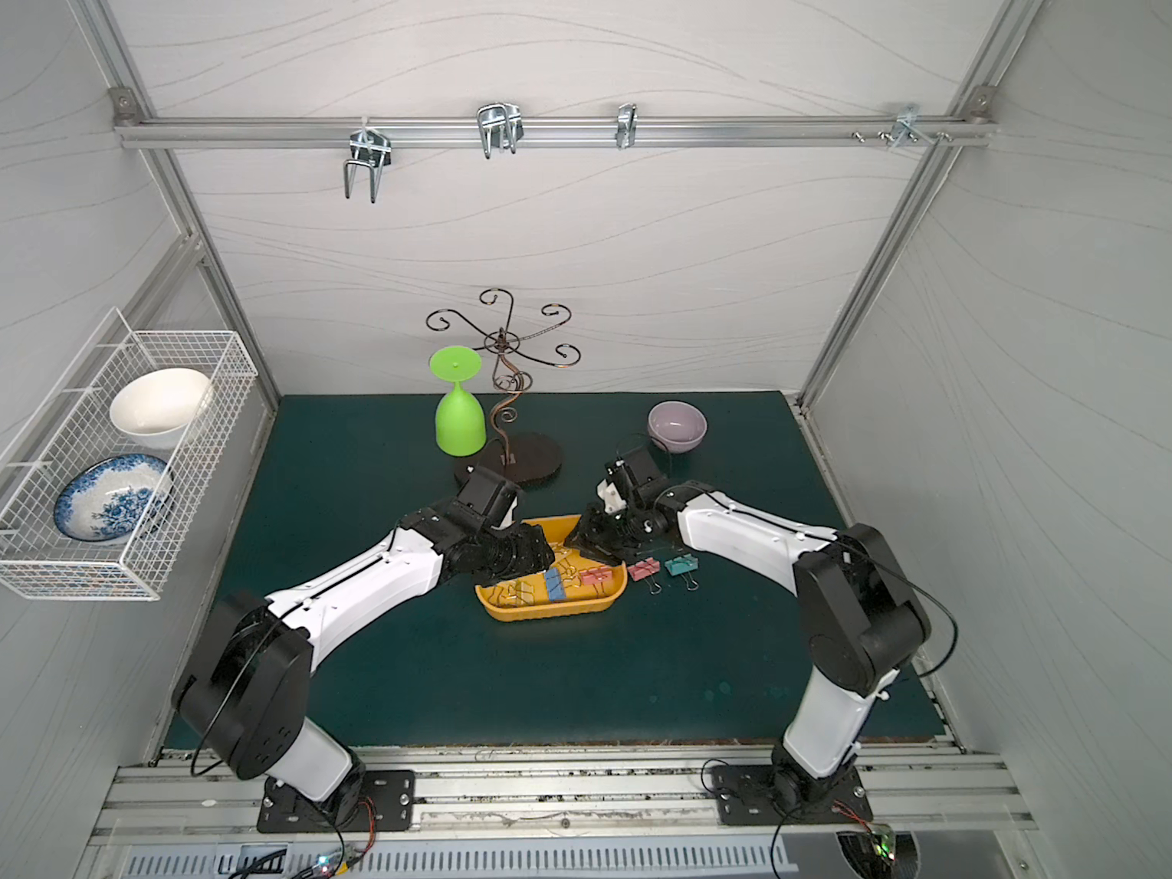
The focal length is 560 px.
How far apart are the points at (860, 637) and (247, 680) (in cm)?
51.1
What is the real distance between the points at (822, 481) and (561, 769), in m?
0.743
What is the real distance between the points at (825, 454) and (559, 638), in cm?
73.4
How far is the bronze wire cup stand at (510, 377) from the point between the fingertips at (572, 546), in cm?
30.1
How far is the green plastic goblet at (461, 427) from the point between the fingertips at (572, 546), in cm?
27.0
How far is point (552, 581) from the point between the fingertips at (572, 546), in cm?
7.1
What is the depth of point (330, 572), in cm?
52.2
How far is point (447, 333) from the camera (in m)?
0.889
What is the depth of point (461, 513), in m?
0.680
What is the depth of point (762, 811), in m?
0.739
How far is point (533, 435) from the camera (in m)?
1.159
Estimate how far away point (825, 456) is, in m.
1.215
